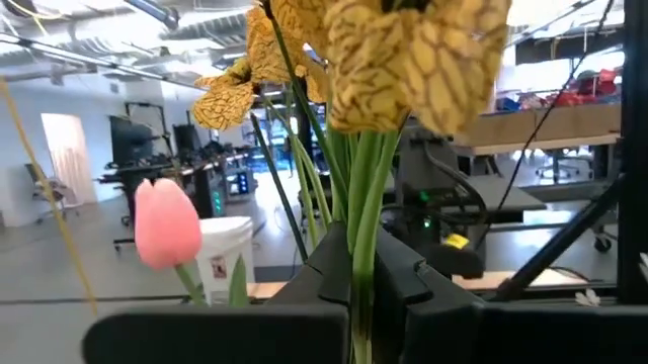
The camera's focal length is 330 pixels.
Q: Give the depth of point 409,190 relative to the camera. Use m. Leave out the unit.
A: 0.365
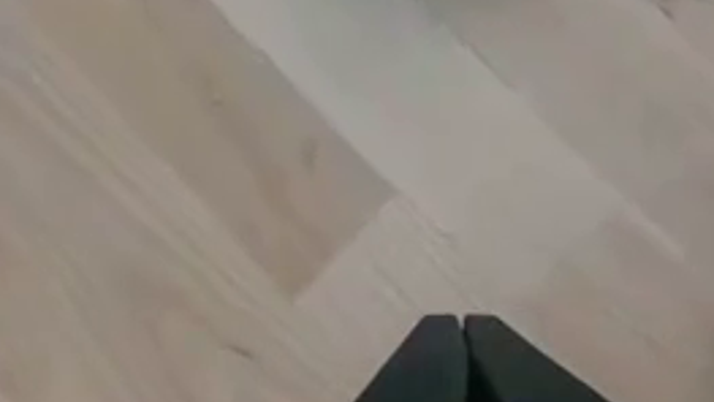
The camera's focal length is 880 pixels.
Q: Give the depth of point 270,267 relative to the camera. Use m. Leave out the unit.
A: 0.279
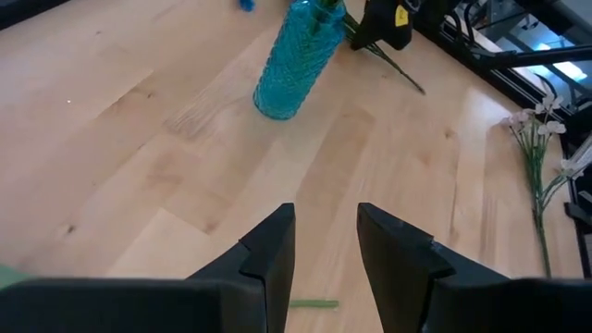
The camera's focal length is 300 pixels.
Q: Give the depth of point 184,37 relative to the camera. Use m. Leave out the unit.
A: 0.338
